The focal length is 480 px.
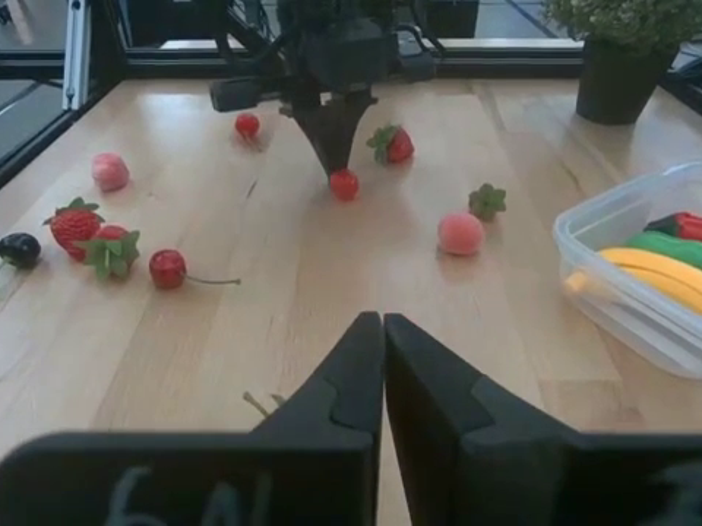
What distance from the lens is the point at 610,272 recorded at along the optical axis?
0.836ft

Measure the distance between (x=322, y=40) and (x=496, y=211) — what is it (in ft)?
0.617

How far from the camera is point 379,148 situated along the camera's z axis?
449 mm

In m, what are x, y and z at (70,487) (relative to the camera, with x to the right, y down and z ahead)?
(-0.021, 0.016, 0.034)

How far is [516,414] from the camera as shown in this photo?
62mm

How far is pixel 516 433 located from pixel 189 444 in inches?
1.59

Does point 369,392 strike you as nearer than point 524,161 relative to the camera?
Yes

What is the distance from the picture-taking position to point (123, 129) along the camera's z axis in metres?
0.525

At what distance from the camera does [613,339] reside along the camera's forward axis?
0.931ft

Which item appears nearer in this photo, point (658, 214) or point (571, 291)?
point (571, 291)

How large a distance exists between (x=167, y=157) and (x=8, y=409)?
292 millimetres

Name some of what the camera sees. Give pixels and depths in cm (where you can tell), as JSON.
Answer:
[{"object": "yellow banana", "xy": [672, 285]}, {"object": "berry", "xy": [342, 184], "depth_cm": 39.7}]

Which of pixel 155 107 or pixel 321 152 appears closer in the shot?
pixel 321 152

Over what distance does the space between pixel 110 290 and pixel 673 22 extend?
0.508 meters

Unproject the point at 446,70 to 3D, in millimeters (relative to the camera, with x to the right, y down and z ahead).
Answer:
(130, -262, 643)

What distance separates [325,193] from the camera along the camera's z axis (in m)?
0.413

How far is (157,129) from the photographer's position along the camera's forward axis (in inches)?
20.49

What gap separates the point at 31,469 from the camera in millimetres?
33
